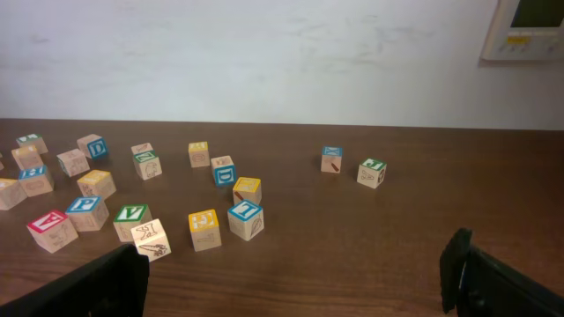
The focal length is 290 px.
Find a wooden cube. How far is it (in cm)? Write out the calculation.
Position in the image: (51, 229)
Opposite edges: (43, 216), (62, 246)
Span in the image = sqrt((62 - 43)^2 + (246 - 216)^2) = 36 px
True span: about 4.1 cm
Depth = focal length * true span / span in the image = 290 * 4.1 / 36 = 33.0 cm
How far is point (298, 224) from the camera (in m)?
0.35
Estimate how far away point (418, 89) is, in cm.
58.8
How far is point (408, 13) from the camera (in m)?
0.52
